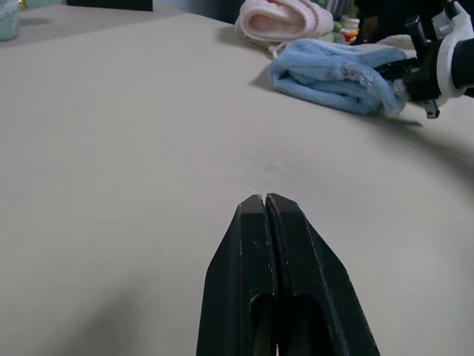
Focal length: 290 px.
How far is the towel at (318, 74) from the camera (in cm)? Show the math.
Actual size ≈ 14.5 cm
Opposite edges: (268, 69), (391, 82)
Size in the image = sqrt((391 - 268)^2 + (82 - 69)^2) = 124 px
Distance = focal length * actual size / size in the image = 290 * 14.5 / 124 = 33.9 cm
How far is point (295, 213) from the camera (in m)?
0.08
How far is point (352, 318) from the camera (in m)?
0.06
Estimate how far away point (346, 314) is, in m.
0.06
